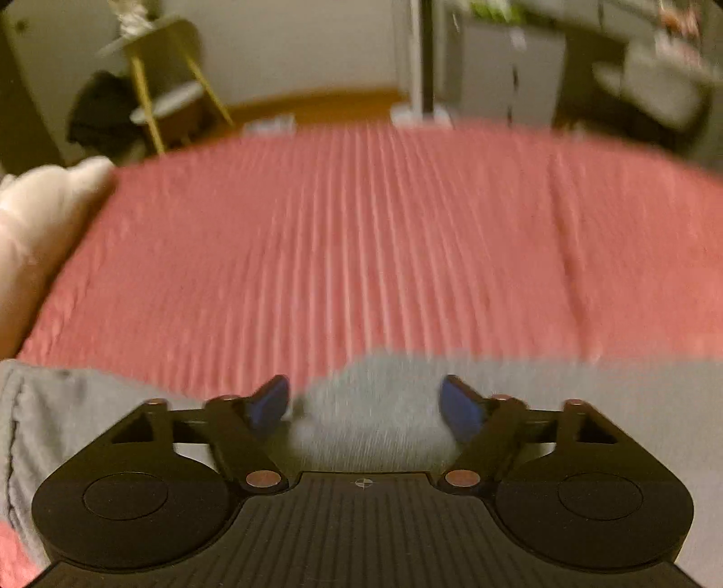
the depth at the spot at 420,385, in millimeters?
164

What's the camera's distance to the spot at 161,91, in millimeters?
1295

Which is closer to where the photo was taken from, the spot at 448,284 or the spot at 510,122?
spot at 448,284

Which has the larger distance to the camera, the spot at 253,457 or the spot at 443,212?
spot at 443,212

